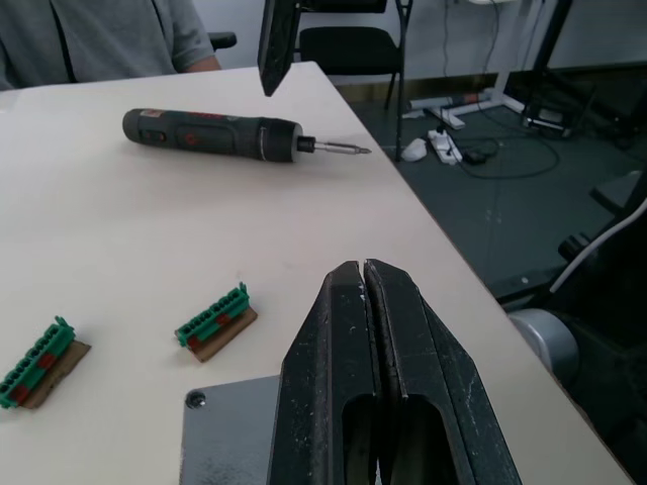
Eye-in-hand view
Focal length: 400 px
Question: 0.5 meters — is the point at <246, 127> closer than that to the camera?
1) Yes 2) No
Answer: 1)

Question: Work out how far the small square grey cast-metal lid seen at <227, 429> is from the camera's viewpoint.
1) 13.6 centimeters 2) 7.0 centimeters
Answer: 1)

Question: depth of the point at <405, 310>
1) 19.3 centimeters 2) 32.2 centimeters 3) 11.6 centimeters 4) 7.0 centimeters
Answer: 4)

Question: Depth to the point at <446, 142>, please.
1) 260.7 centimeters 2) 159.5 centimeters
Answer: 2)

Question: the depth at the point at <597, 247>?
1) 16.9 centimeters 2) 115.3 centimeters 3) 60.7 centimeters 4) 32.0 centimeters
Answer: 4)

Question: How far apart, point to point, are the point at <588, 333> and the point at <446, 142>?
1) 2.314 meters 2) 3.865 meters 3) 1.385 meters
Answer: 3)

